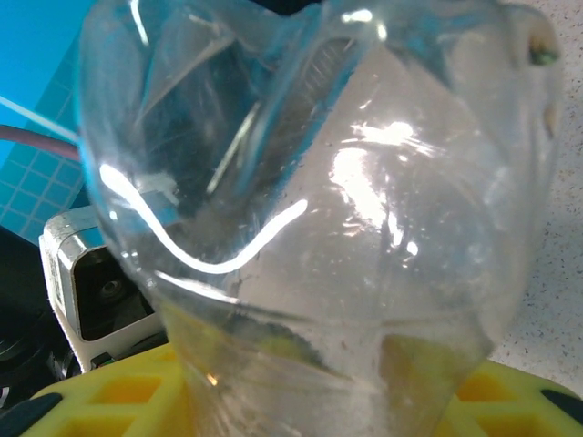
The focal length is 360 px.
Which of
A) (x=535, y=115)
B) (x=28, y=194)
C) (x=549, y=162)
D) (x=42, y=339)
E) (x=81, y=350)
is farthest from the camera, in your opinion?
(x=28, y=194)

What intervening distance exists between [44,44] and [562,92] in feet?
2.22

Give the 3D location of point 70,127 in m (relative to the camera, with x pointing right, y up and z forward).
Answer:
(-0.368, 0.156, 0.585)

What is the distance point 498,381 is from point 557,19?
0.44 metres

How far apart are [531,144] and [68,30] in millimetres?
652

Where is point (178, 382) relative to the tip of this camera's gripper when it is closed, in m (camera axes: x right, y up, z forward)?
(-0.023, 0.004, -0.026)

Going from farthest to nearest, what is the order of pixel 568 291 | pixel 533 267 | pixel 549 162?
1. pixel 549 162
2. pixel 533 267
3. pixel 568 291

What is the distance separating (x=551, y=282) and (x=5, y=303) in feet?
1.10

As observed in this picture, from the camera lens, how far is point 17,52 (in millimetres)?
522

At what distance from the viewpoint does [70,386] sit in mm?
65

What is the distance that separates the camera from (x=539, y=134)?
313 mm

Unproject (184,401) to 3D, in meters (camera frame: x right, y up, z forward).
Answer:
(-0.020, -0.033, 0.066)

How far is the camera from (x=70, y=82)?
56.9 cm

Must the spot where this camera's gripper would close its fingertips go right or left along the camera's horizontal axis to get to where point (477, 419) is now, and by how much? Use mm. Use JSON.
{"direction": "right", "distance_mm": 28}

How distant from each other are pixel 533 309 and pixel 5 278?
0.33 meters

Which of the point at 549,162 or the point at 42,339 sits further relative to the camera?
the point at 549,162

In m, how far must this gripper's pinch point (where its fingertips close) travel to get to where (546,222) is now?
0.27

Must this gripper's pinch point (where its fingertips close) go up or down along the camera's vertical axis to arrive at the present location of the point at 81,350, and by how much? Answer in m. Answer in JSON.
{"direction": "down", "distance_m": 0.020}

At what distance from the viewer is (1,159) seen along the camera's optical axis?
0.54 m

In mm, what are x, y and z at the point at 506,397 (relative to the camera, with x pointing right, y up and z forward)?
(38, -32, 63)

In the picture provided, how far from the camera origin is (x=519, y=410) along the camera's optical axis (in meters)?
0.06

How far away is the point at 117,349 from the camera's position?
159 mm

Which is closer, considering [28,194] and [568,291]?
[568,291]

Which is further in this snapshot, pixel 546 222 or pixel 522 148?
pixel 522 148

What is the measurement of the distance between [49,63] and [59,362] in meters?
0.54

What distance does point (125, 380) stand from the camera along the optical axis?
70 mm

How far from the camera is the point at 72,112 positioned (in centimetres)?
57.9
